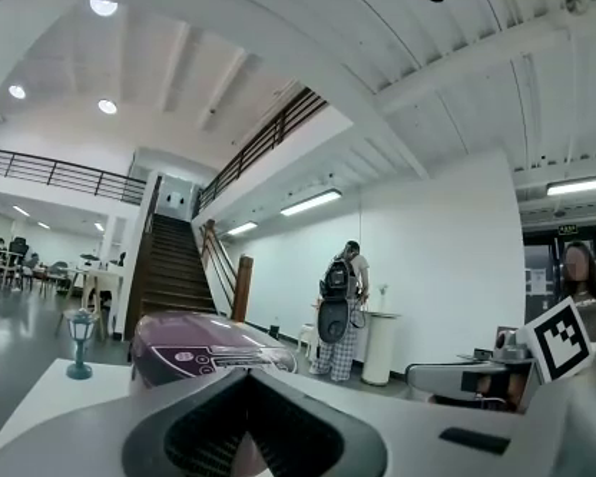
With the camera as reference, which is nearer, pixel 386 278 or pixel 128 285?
pixel 128 285

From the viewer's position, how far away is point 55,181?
3.607m

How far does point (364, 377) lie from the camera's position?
212.5 centimetres

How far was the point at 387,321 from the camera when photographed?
2.234 metres

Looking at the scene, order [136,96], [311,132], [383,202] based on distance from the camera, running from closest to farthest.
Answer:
[311,132], [383,202], [136,96]

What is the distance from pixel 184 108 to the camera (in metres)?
6.092

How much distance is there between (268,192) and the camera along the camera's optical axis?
347.6 centimetres

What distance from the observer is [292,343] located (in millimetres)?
3440

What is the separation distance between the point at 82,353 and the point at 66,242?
25.094 ft

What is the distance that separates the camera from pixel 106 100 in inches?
150.34

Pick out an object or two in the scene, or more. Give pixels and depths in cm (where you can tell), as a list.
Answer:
- cooker [205, 343]
- small lamp-shaped ornament [79, 343]: 33.3 cm

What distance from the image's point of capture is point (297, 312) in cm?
362.2

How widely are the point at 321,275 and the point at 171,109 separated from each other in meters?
7.243

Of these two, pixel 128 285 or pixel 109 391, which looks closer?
pixel 109 391

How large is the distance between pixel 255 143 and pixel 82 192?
5049 millimetres

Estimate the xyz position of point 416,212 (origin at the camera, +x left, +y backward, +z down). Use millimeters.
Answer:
(-1468, -2669, -334)

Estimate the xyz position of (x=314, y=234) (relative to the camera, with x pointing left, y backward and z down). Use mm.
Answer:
(-291, -3861, -76)

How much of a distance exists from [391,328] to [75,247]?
826.9 cm
